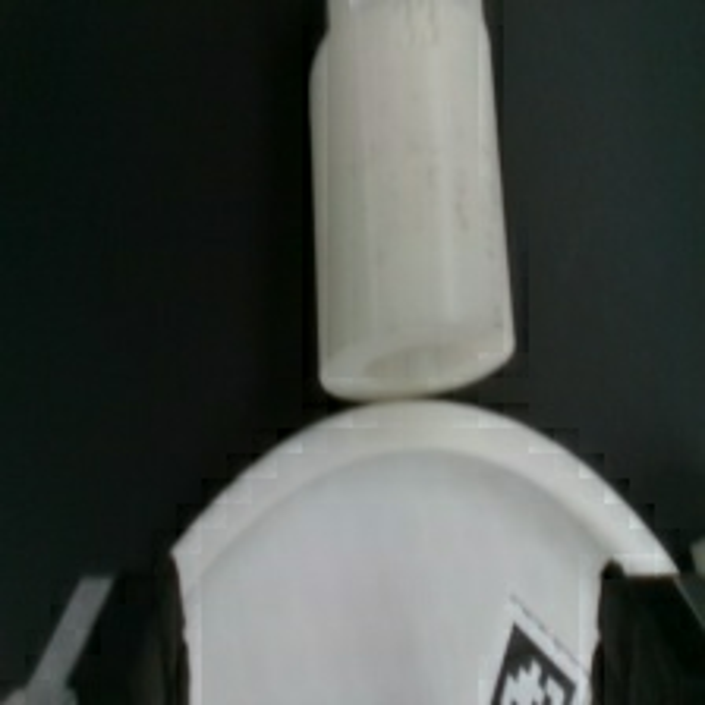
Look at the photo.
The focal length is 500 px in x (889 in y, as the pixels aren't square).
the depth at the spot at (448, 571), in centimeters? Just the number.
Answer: 13.2
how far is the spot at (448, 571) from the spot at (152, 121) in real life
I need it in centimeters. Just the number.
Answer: 10.4
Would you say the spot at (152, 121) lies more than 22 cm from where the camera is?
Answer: no
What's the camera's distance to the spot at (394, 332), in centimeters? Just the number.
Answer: 9.1
